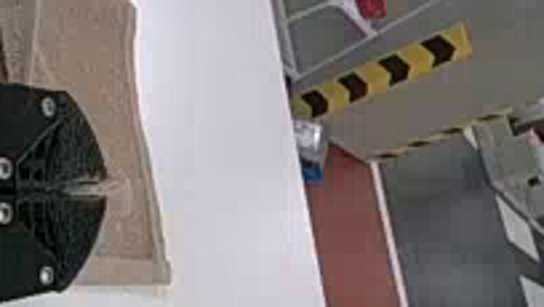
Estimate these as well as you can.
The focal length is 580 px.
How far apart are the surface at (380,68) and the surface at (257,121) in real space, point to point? Approximately 74.7 in.
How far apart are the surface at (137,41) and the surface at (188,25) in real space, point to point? Approximately 3.2 in.
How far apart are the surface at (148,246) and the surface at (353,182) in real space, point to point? Approximately 106.8 in.
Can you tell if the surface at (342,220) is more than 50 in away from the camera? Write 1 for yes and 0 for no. 1
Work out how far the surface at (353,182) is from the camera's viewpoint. Approximately 119.4 in.
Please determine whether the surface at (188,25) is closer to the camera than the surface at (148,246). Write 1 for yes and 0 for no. 0
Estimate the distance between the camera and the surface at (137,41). Approximately 17.4 in.
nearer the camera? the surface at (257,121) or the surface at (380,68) The surface at (257,121).
